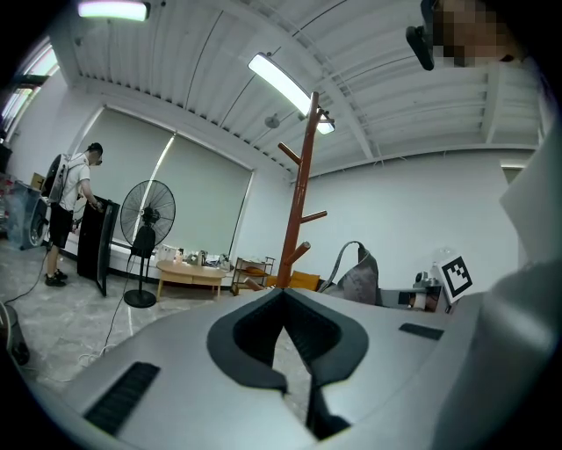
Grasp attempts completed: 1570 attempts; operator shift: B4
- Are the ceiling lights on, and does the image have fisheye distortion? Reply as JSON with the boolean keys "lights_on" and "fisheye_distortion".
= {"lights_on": true, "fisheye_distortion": true}
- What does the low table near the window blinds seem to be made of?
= It seems to be made of light-coloured wood.
- Could you estimate how far the point at column 284, row 123 is from the camera? (in meters) Digits only.
= 1.78
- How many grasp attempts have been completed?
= 1570 attempts have been completed.
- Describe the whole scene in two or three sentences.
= A wide-angle view shows a bright room with white walls, a beamed white ceiling and large windows covered by blinds. A person with a backpack stands on the left holding a tall dark object, near a black pedestal fan and a low table with items on it. In the middle a brown stand with pegs rises behind the dark gripper jaws, with a grey bag to its right.
